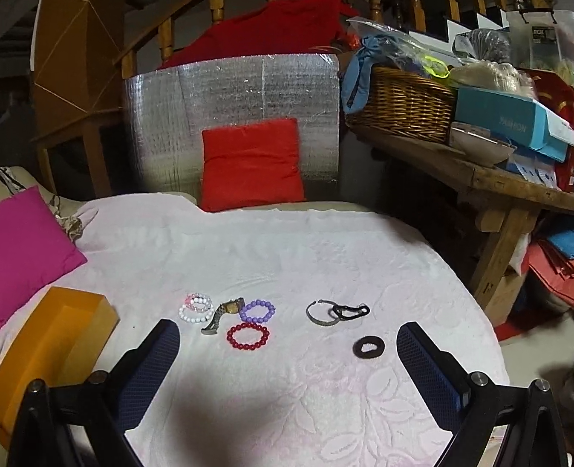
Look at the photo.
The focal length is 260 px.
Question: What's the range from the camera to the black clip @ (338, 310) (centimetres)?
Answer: About 44.5 centimetres.

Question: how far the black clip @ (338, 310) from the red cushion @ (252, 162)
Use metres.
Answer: About 0.737 metres.

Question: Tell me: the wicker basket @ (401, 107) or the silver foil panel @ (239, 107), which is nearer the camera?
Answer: The wicker basket.

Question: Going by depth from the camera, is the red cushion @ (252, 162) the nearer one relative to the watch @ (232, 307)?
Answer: No.

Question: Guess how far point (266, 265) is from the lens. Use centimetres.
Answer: About 56.8 centimetres.

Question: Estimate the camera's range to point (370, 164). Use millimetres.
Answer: About 1188 millimetres.

